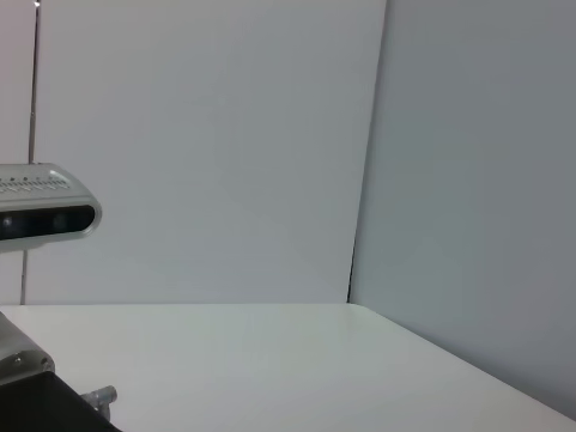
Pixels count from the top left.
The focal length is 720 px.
What depth does the camera see the surface at (182, 207) at?
Answer:
83.1 centimetres
Say the depth of the surface at (46, 298).
Answer:
78.9 centimetres
Could you figure out which of the surface at (574, 174) and the surface at (228, 316) is farther away?
Answer:
the surface at (228, 316)
Depth to the surface at (91, 77), please.
Answer:
75.9 centimetres
Depth estimate for the surface at (304, 330), please.
Answer:
80.3 centimetres
Compute the depth of the surface at (163, 14) in camera coordinates.
Answer:
77.6 centimetres
Please give distance of the surface at (163, 14) from the surface at (182, 207).
Answer:
21.2 centimetres
